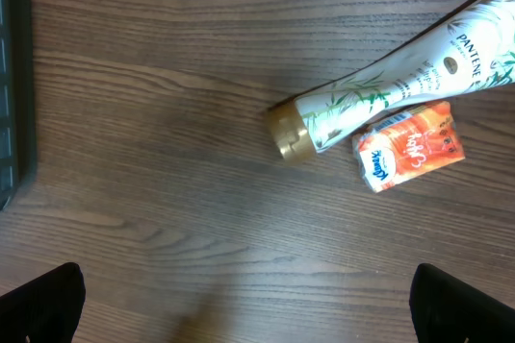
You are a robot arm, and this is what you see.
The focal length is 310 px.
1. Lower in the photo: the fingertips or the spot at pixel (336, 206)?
the fingertips
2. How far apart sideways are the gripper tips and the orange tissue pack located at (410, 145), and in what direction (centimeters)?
right by 12.7 centimeters
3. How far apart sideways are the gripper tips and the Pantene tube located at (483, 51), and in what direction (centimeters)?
right by 15.6 centimeters
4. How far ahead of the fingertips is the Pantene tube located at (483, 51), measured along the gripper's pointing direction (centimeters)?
14.2 centimeters
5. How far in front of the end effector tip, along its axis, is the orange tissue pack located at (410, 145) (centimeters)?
14.7 centimeters
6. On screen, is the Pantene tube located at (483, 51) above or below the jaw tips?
above
